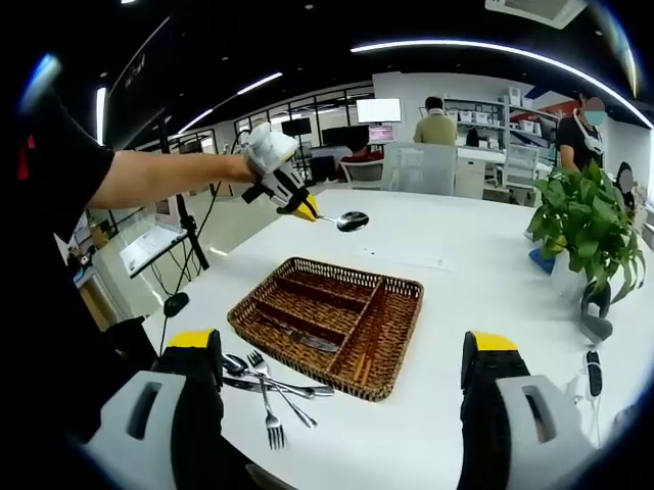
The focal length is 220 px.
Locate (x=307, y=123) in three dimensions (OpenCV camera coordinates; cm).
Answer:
(-67.3, -236.6, 395.3)

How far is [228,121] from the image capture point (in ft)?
18.239

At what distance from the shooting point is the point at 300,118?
152.77 inches

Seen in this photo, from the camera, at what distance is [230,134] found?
18.728 feet

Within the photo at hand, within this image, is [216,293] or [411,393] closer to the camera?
[411,393]

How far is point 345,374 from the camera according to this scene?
31.4 cm

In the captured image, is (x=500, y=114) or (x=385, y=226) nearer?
(x=385, y=226)

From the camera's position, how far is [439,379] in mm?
275

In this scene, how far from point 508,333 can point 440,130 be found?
210.8 cm

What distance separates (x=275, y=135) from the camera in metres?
0.313

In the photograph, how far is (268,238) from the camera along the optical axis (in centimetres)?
83.0

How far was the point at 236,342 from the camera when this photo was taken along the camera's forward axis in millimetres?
388

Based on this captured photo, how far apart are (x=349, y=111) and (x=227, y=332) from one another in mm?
5874

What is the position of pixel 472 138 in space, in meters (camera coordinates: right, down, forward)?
(3.077, -2.316, 3.923)

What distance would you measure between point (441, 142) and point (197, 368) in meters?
2.339

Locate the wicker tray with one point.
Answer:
(329,323)

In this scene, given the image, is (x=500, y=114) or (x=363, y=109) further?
(x=500, y=114)

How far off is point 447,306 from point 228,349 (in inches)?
19.20
